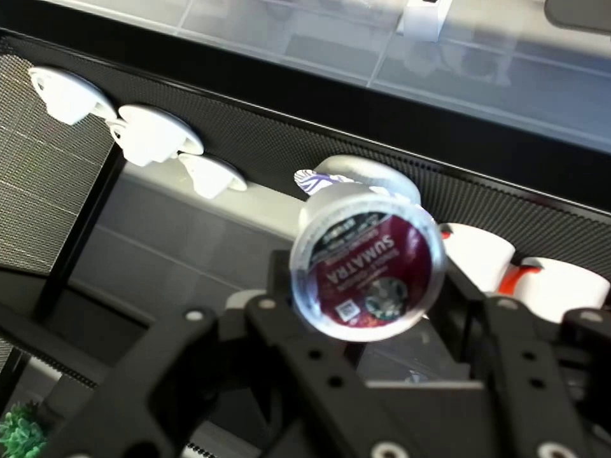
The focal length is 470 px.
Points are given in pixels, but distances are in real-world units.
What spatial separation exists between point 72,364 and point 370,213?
439 mm

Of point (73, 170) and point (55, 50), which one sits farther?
point (73, 170)

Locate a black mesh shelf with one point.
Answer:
(306, 95)

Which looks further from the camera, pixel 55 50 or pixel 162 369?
pixel 55 50

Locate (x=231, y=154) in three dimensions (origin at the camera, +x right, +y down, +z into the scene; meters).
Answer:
(-0.101, -0.102, 0.631)

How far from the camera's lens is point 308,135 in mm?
451

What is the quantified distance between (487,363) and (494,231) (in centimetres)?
43.3

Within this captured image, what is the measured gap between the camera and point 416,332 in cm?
68.5

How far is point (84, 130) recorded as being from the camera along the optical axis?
75.9 cm

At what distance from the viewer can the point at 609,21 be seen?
63.4cm

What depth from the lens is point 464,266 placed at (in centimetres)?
51.7

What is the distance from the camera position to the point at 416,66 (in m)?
0.749

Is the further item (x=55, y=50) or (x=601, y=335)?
(x=55, y=50)

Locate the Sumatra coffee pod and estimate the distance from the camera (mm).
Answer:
(368, 270), 151 mm

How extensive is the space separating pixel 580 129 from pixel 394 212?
659 mm

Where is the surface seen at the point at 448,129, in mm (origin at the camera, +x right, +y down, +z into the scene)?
(119, -83, 401)

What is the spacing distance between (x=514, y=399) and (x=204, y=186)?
684mm

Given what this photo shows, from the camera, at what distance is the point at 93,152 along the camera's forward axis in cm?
79.6

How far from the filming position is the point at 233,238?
30.02 inches
